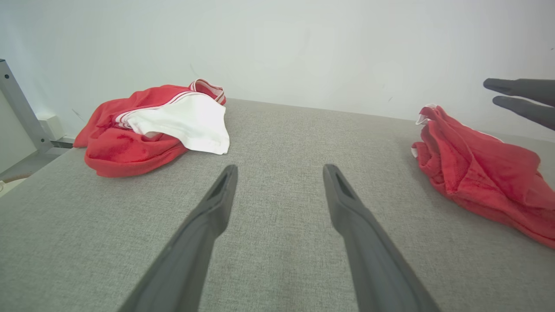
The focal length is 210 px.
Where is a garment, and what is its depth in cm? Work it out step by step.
Pixel: (477, 173)
Opposite edges: (471, 212), (505, 143)
Apparent span = sqrt((505 - 471)**2 + (212 - 143)**2) = 77 px
True span ~ 8.6 cm
Depth = focal length * true span / apparent span = 210 * 8.6 / 77 = 23.5 cm
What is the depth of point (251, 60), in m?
0.590
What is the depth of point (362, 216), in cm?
7.7
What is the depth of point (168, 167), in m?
0.260
